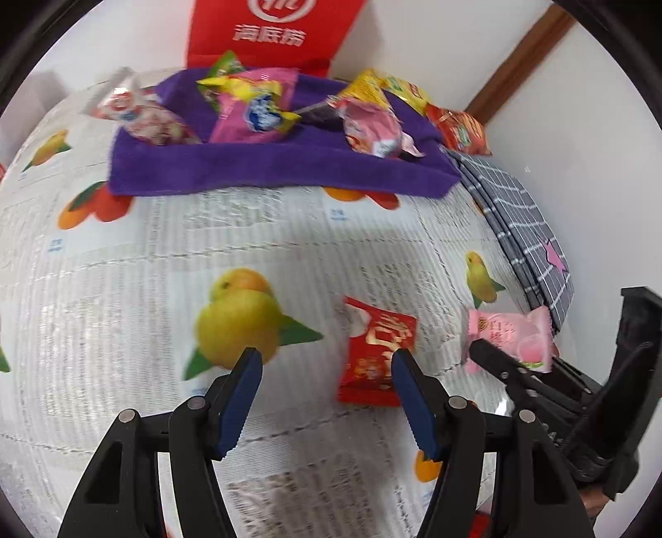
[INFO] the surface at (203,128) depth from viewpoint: 7.8 in.
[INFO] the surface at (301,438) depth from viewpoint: 4.9 in.
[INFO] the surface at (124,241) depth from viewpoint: 5.3 in.
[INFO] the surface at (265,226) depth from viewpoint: 7.1 in.
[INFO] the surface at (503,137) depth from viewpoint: 18.6 in.
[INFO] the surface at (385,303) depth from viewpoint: 7.3 in.
